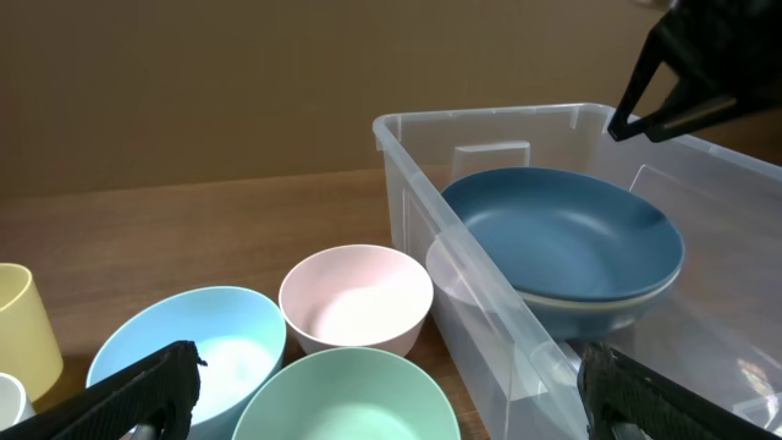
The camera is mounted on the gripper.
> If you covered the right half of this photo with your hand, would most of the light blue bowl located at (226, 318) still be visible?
yes
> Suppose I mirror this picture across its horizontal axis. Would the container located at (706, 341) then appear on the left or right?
right
